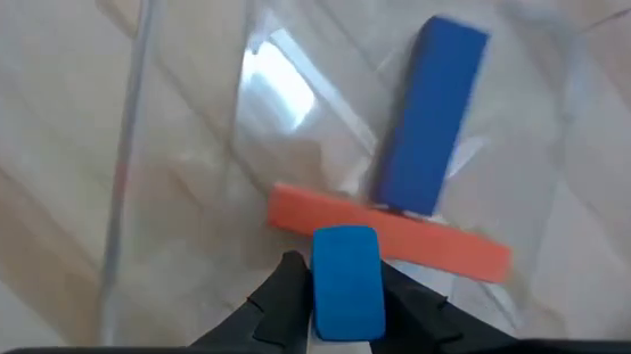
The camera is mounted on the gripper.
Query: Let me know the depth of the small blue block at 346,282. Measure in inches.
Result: Around 3.2 inches.
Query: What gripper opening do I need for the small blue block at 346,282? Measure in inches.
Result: Around 0.6 inches.
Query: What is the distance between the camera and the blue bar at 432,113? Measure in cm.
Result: Around 14.3 centimetres.
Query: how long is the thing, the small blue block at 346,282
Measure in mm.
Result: Around 25 millimetres.
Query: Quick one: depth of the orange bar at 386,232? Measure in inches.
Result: Around 5.2 inches.
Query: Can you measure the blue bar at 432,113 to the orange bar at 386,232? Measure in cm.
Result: Around 5.1 centimetres.
